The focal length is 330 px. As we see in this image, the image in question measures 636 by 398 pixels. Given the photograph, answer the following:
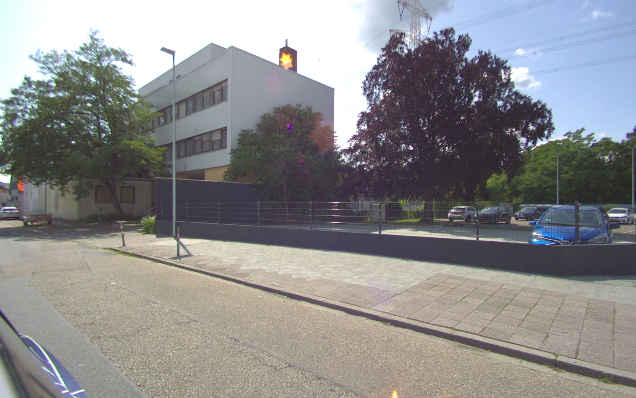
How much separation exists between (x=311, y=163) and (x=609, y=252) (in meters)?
16.4

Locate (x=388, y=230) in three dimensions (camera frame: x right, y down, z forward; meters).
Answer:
(4.59, 1.94, 20.16)

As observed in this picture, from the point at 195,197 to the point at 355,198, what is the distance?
12938 millimetres

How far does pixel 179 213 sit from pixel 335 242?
437 inches

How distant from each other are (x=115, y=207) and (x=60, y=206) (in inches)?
355

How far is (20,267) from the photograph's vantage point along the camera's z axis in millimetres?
8165

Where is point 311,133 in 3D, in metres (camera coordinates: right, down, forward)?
(-0.11, -4.50, 23.89)

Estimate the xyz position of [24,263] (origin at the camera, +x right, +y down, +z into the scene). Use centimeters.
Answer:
(-758, 168, 867)

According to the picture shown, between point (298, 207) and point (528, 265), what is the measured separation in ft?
70.4

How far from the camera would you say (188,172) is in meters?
28.7

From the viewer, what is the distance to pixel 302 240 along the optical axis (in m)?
10.8

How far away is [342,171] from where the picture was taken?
89.3 feet

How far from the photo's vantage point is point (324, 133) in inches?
1000

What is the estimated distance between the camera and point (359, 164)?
23.9 metres

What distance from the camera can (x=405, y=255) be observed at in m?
8.61

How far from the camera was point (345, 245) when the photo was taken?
9.75m

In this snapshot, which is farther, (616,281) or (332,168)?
(332,168)

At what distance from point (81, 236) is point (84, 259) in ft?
30.2

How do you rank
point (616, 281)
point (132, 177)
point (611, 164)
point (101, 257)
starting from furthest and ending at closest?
point (611, 164), point (132, 177), point (101, 257), point (616, 281)

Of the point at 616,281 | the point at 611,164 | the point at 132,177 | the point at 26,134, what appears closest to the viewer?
the point at 616,281

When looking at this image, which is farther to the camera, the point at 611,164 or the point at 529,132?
the point at 611,164

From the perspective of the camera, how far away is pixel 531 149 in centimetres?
2371

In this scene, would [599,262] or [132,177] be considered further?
[132,177]
